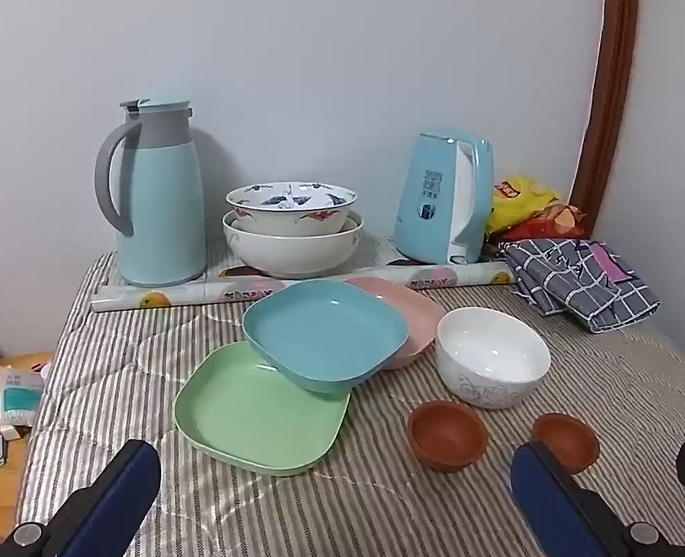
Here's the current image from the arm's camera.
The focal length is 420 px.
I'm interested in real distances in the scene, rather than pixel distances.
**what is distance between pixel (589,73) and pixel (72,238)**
They're about 41.7in apart.

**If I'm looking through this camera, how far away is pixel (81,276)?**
About 23.9in.

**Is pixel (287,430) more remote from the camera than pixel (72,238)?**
no

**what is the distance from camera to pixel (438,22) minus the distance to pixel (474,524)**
Around 12.9in deeper.

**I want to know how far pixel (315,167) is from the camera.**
Somewhere near 26.2in.

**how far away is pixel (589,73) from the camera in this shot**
I'd say 28.7in.

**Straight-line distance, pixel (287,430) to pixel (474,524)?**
I get 7.0in.

